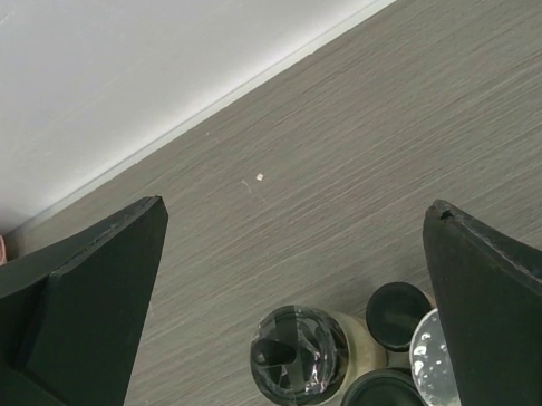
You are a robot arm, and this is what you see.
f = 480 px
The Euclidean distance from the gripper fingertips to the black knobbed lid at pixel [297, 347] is 18.6 cm.
